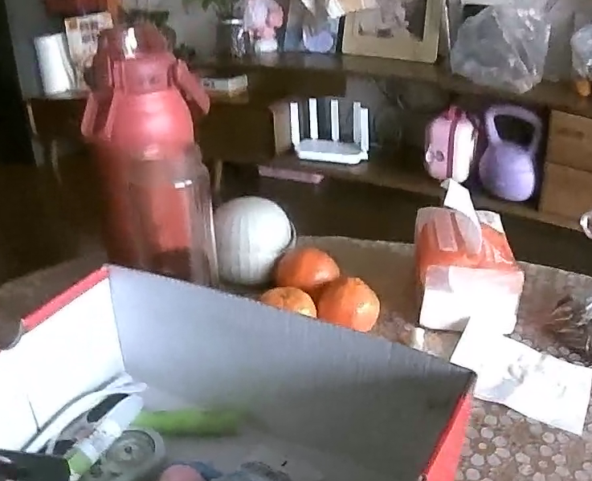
### Has the spot at pixel (82,32) got more than 1000 mm of space between it and the camera? Yes or no?
Yes

### Can you tell how far the spot at pixel (139,10) is from the camera?
Roughly 2277 mm.

### If I'm looking through this camera, how far away is the spot at pixel (497,228)?
About 584 mm from the camera.

### Give me the depth of the spot at pixel (398,293).
The camera is 590 mm from the spot at pixel (398,293).

### In the actual world, the spot at pixel (146,137) is how far from the spot at pixel (497,228)?
Looks like 348 mm.

